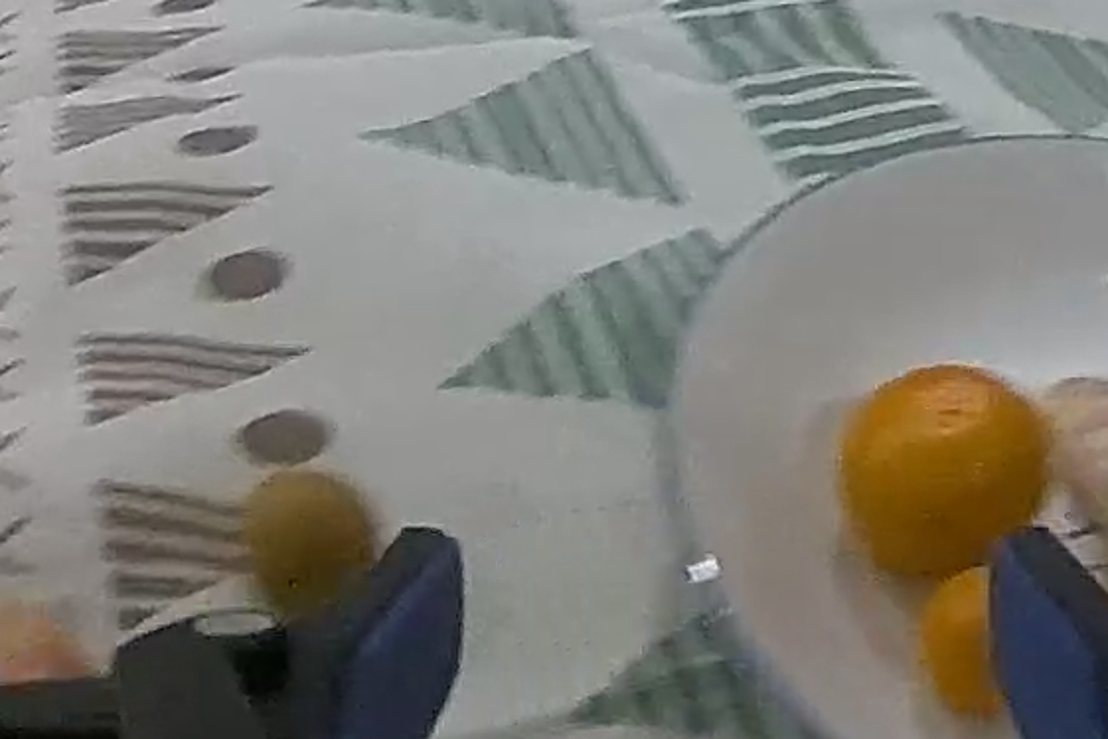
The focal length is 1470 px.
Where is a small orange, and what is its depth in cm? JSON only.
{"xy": [941, 465], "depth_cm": 25.5}
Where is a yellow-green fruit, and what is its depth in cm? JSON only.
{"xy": [305, 518], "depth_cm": 24.2}
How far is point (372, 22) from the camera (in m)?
0.41
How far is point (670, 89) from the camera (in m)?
0.40
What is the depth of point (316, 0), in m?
0.42
